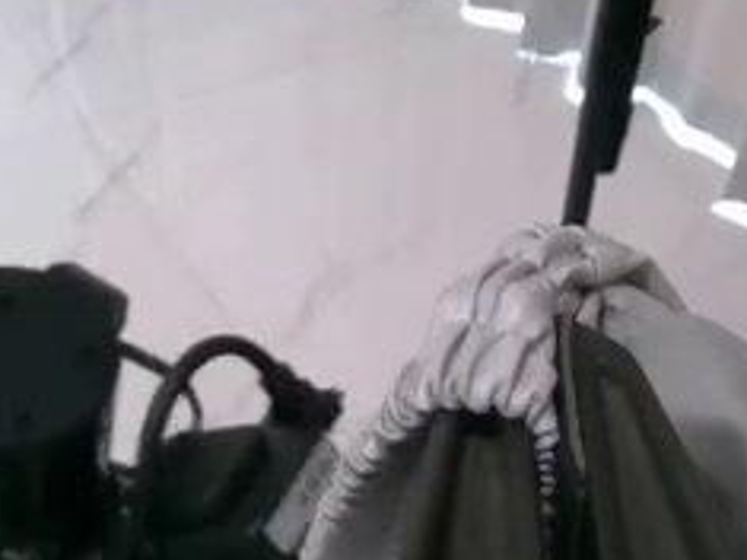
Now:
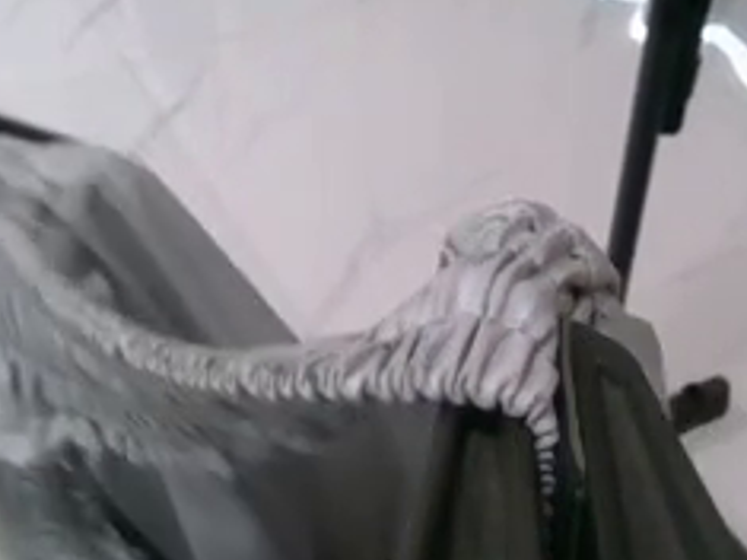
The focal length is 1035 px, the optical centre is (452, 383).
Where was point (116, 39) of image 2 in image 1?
[71, 97]
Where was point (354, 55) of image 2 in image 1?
[302, 113]
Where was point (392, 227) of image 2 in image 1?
[344, 271]
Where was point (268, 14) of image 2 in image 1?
[219, 74]
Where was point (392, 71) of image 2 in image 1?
[339, 128]
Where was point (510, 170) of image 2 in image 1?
[453, 218]
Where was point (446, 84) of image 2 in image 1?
[391, 139]
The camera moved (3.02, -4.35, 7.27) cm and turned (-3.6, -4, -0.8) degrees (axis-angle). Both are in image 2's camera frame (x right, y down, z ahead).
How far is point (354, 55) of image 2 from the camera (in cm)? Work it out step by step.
Same point in image 1: (302, 113)
Lens distortion: small
Corrected for the turn = (302, 113) rotated by (3.6, 4, 0.8) degrees = (377, 43)
Shift in x = 377 - 354 = 23 px
Pixels from centre = 377 - 452 = -75 px
Depth = (focal length * move right - pixels from centre * move ahead) / shift = (1035 * 3.02 - (-75) * 7.27) / 23 = (3125.7 - (-545.25)) / 23 = 3670.95 / 23 = 159.6 cm
